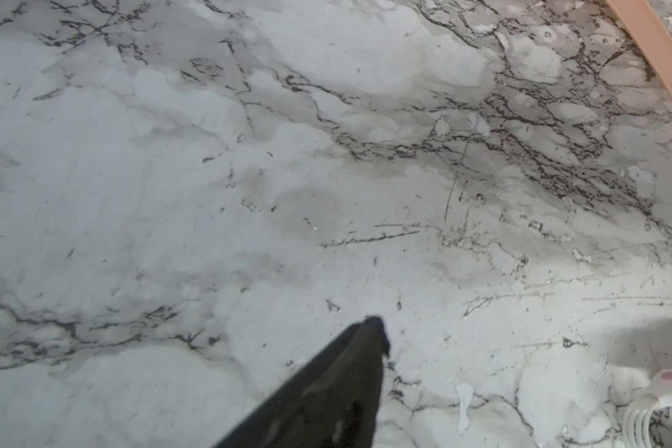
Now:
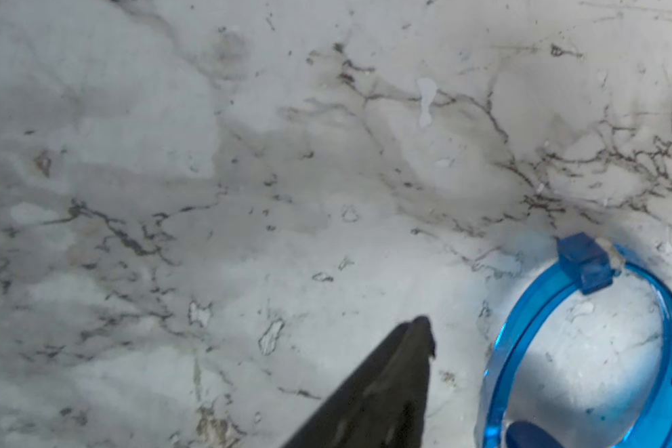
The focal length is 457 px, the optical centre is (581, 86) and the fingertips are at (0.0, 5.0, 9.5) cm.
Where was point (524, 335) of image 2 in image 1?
out of view
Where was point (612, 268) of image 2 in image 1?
out of view
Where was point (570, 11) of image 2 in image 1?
[575, 307]
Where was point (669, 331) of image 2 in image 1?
out of view
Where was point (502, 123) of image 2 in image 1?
[528, 416]
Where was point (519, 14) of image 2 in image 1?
[537, 315]
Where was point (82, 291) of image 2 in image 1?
out of view
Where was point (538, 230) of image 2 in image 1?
out of view
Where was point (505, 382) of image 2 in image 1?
out of view
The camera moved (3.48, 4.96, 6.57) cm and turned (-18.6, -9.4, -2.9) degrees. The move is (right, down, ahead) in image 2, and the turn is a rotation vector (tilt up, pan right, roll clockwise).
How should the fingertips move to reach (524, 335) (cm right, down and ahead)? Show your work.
Match in image 1: out of view, so can't triangulate
Estimated depth ≈ 13.1 cm
Right of the camera ≈ -1.6 cm
Down from the camera ≈ 6.7 cm
From the fingertips = (right, down, depth) - fingertips = (-1.6, 6.7, 13.1) - (0.0, 5.0, 9.5) = (-1.6, 1.7, 3.6) cm
Between the fingers? no
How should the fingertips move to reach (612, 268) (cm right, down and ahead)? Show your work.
Match in image 1: out of view, so can't triangulate
Estimated depth ≈ 14.1 cm
Right of the camera ≈ 0.9 cm
Down from the camera ≈ 5.2 cm
From the fingertips = (right, down, depth) - fingertips = (0.9, 5.2, 14.1) - (0.0, 5.0, 9.5) = (0.9, 0.2, 4.6) cm
Between the fingers? no
